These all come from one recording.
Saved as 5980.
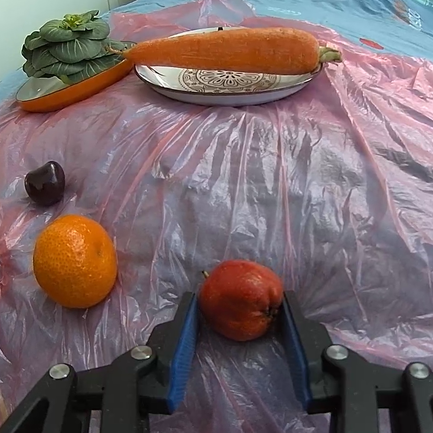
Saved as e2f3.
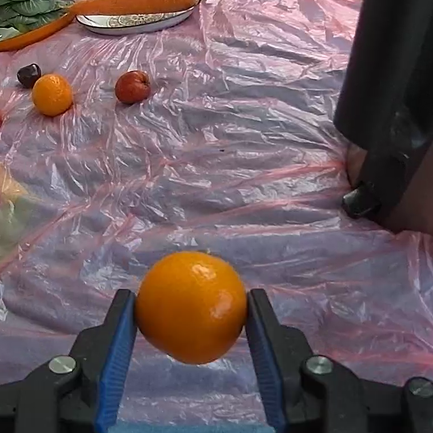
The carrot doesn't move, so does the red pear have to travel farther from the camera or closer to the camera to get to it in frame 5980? Farther.
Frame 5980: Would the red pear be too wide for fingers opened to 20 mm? Yes.
